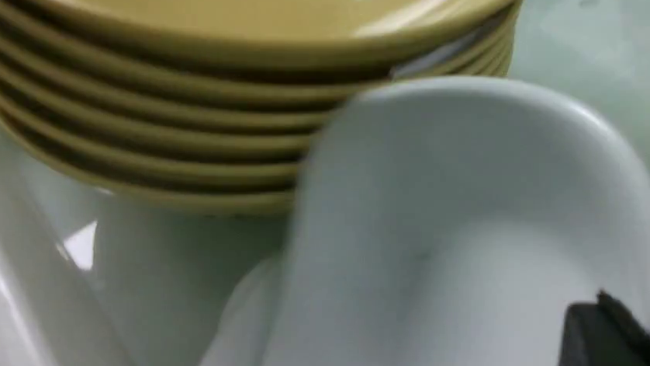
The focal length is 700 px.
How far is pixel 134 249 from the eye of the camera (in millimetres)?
355

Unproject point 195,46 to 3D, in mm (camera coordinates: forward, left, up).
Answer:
(179, 32, 34)

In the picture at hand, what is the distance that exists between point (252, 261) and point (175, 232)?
44 millimetres

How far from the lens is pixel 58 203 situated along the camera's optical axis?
0.379 meters

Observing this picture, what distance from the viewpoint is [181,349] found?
314mm

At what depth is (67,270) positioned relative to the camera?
0.348m

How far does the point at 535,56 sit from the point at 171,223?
0.252 m

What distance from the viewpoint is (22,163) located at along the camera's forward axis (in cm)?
39.9

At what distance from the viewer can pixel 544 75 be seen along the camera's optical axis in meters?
0.434

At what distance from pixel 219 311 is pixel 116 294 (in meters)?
0.050

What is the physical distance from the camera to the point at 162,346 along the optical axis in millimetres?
316

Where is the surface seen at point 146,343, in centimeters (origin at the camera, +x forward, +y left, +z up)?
(31.8, 7.7, -7.0)

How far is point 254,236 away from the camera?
1.161 feet

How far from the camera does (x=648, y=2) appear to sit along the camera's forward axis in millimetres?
486

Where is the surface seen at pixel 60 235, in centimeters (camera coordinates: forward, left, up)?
(36.5, 13.1, -2.6)
